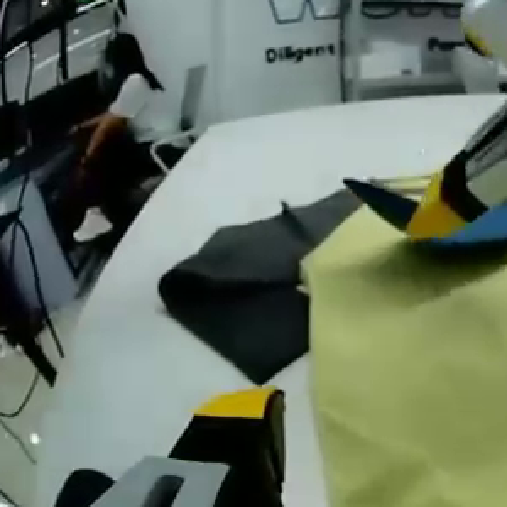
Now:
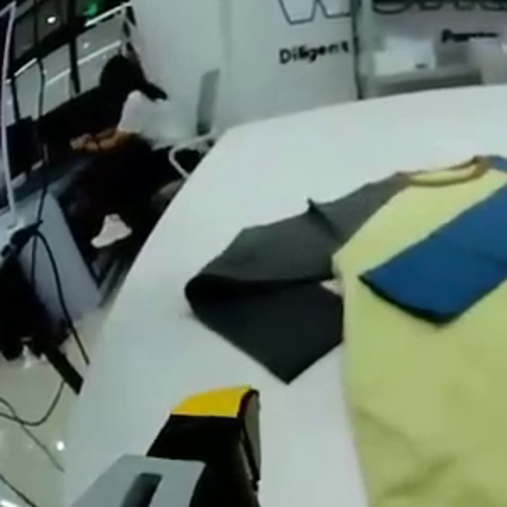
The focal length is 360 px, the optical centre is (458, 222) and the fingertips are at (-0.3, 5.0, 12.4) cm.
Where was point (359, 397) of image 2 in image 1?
[325, 402]
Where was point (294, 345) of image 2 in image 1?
[266, 347]
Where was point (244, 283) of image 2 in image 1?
[217, 282]
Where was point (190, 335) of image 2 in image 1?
[163, 332]
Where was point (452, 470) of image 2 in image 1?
[421, 479]
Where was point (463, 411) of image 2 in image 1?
[431, 420]
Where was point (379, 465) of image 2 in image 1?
[344, 472]
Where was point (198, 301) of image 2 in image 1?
[172, 298]
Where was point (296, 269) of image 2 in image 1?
[268, 271]
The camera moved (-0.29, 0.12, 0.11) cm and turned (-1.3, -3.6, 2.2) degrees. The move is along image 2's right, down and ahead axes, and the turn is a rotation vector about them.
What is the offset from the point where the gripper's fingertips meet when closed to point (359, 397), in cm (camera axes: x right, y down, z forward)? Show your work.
Match in image 1: (325, 402)
Lens distortion: too large to triangulate
Depth by eye ≈ 19.2 cm
Right of the camera ≈ -6.0 cm
Down from the camera ≈ 10.5 cm
From the fingertips = (right, down, depth) − fingertips = (-6.0, 10.5, 19.2) − (-0.3, 5.0, 12.4) = (-5.7, 5.5, 6.8) cm
Between the fingers? no
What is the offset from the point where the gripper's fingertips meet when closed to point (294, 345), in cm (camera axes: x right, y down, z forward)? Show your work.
Match in image 1: (266, 347)
Lens distortion: too large to triangulate
Depth by eye ≈ 23.0 cm
Right of the camera ≈ -11.9 cm
Down from the camera ≈ 8.9 cm
From the fingertips = (right, down, depth) − fingertips = (-11.9, 8.9, 23.0) − (-0.3, 5.0, 12.4) = (-11.6, 3.9, 10.6) cm
Between the fingers? no
